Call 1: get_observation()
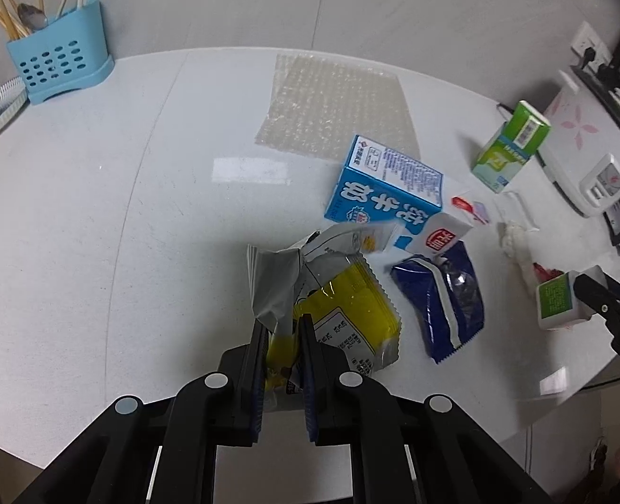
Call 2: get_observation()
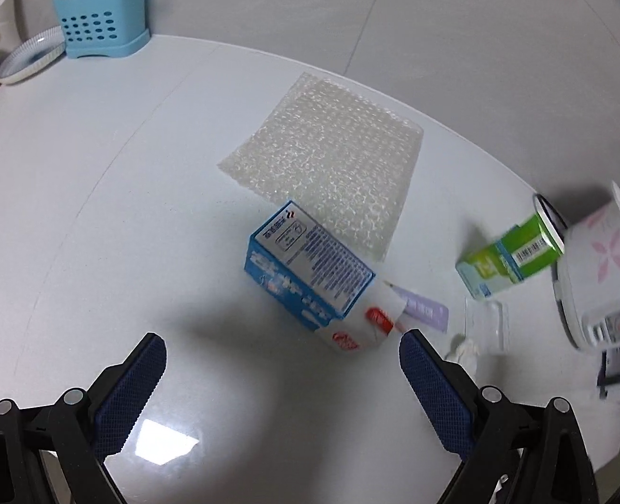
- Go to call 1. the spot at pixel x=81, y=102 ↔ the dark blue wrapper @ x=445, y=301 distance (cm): 48.7
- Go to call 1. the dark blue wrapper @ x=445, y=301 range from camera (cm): 20.9
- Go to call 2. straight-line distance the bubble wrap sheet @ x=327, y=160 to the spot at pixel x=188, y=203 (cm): 15.0
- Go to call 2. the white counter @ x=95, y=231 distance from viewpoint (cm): 20.9
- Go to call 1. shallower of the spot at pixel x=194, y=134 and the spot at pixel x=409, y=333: spot at pixel x=409, y=333
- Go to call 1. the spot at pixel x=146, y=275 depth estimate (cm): 19.5
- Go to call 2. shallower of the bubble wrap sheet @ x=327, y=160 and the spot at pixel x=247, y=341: spot at pixel x=247, y=341
